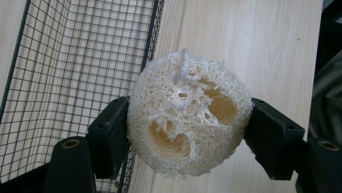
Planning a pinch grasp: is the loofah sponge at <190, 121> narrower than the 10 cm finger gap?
Yep.
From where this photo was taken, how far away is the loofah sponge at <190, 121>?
About 7.8 cm.
